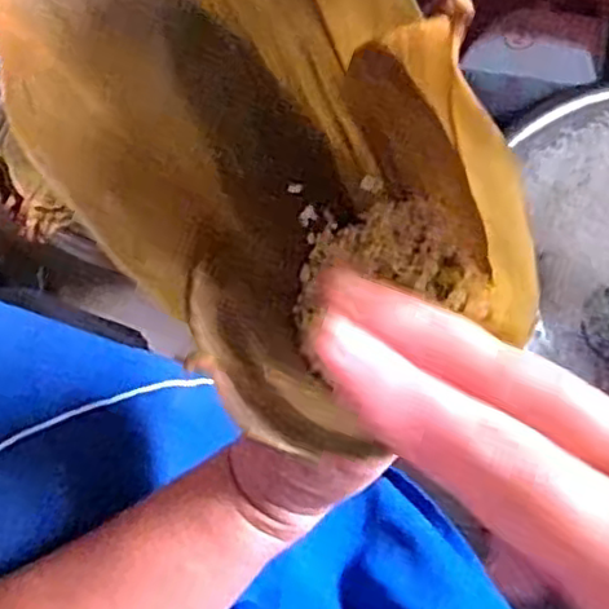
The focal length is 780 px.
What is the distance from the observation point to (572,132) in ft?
2.388

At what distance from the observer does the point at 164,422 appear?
45.7 centimetres

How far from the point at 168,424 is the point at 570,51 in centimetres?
54.5

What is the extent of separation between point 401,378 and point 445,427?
14 millimetres

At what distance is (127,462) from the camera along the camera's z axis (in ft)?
1.413

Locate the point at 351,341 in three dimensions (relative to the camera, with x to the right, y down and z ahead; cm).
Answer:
(1.0, 0.7, 18.4)

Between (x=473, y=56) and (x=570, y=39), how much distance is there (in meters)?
0.094

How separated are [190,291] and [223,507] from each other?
0.179m

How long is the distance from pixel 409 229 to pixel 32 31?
0.178 metres

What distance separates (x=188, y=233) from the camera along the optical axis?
0.672ft

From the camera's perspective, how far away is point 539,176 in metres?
0.752

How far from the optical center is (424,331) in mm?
189

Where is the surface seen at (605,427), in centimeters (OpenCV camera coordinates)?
(6.3, 2.4, 17.7)

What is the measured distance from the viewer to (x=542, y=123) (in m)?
0.674

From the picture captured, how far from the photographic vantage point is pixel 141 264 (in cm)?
18.2

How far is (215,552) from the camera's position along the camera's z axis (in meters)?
0.355

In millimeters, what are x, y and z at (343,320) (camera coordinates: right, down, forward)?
(9, 2, 186)
